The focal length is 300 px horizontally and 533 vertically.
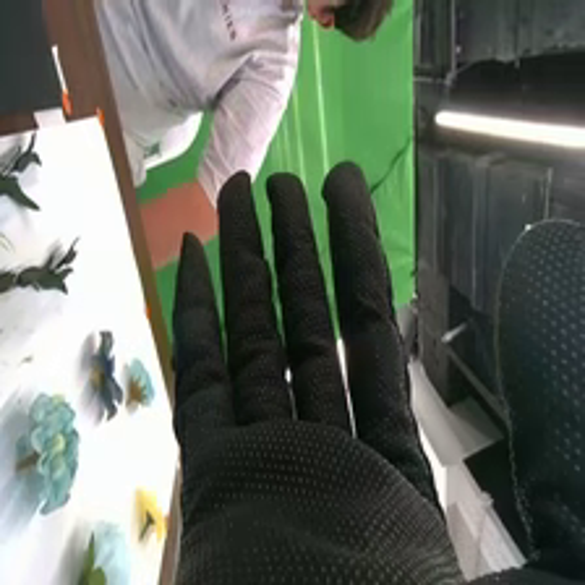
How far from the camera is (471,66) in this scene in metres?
1.881

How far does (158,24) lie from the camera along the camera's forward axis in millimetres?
592

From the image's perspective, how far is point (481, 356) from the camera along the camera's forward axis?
7.575 feet

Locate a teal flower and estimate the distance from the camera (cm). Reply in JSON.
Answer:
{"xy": [56, 450], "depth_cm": 18.2}

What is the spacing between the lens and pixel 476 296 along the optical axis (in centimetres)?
196.3

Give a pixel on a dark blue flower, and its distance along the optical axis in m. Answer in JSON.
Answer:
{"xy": [105, 374], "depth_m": 0.273}

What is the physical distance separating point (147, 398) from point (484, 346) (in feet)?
8.306

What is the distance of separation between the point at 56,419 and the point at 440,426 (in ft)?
9.982

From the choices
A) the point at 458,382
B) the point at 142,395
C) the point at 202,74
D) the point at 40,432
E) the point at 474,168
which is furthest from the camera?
the point at 458,382

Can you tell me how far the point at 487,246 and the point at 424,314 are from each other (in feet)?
3.708

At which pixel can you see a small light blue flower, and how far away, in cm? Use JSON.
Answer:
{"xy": [139, 382], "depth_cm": 33.4}

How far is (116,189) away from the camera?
0.363 metres

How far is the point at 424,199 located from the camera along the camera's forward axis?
229.7 centimetres

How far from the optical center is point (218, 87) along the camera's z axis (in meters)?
0.642

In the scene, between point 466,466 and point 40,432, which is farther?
point 466,466

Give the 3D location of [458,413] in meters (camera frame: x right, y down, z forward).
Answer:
(1.520, 0.650, 2.736)

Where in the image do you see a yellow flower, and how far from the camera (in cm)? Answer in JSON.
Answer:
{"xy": [150, 515], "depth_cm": 33.0}

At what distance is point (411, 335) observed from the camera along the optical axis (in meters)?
3.244

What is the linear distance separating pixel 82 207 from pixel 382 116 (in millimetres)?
1158

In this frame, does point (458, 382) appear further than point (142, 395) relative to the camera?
Yes

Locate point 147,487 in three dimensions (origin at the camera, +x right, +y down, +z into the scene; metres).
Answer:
(-0.173, 0.130, 0.344)
